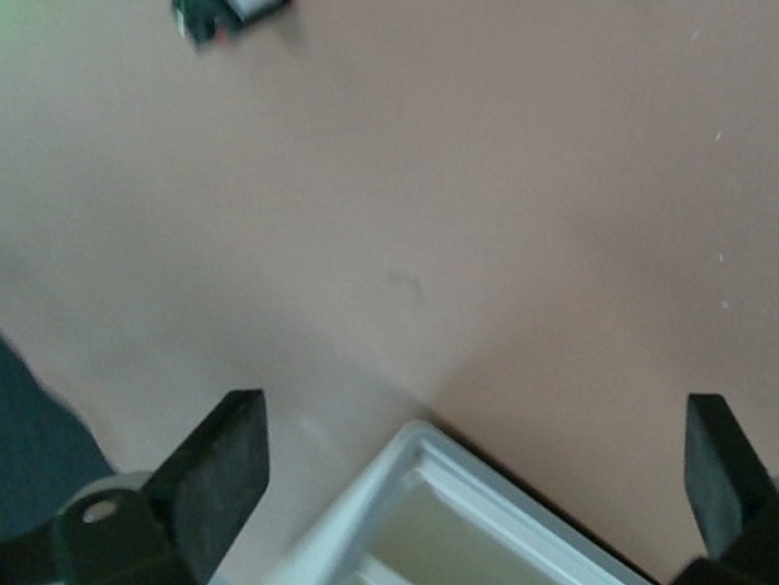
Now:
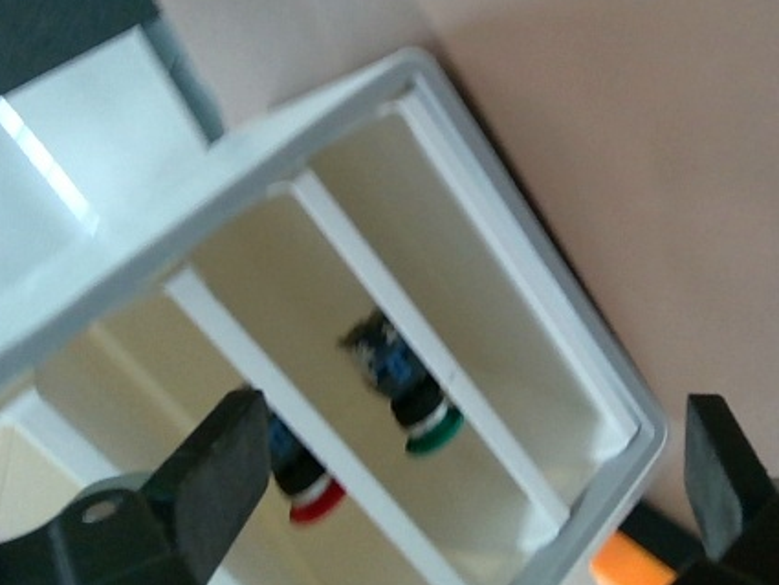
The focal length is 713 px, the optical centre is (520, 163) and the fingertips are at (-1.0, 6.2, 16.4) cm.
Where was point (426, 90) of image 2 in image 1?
[435, 452]
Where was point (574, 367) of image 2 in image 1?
out of view
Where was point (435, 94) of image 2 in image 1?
[443, 452]
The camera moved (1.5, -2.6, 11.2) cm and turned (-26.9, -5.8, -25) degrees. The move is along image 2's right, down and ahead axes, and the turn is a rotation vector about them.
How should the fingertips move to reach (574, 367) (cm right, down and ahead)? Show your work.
Same point in image 1: out of view, so can't triangulate
Estimated depth: about 41.2 cm
Right of the camera = (x - centre x) * depth / focal length = (574 - 520) * 41.2 / 713 = 3.1 cm
Down from the camera = (y - centre y) * depth / focal length = (367 - 163) * 41.2 / 713 = 11.8 cm
From the fingertips = (right, down, depth) - fingertips = (3.1, 11.8, 41.2) - (-1.0, 6.2, 16.4) = (4.1, 5.6, 24.8) cm
Between the fingers? no
